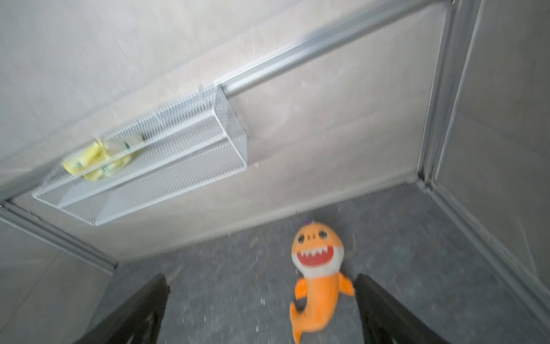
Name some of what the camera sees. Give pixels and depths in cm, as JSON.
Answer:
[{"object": "orange shark plush", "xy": [317, 268], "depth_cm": 41.4}]

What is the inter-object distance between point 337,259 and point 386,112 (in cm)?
34.6

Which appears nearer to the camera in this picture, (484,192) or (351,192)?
(484,192)

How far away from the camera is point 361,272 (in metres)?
0.45

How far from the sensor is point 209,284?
570 millimetres

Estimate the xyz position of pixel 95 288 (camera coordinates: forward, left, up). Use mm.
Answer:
(744, 655, -420)

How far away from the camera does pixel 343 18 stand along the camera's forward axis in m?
0.35

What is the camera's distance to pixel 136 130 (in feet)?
1.32

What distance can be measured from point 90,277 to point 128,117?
0.68 meters

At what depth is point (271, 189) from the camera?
0.60 metres

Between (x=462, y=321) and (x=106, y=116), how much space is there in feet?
2.62

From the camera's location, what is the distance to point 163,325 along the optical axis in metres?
0.54

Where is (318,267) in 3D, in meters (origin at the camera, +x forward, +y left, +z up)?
(0.413, -0.116, -0.189)

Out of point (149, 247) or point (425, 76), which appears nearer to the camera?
point (425, 76)

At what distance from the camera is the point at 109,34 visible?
13.42 inches

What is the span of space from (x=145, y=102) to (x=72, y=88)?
136 millimetres

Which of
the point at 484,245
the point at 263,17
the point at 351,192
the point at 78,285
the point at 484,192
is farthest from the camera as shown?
the point at 78,285

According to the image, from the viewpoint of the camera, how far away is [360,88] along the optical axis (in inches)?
16.92
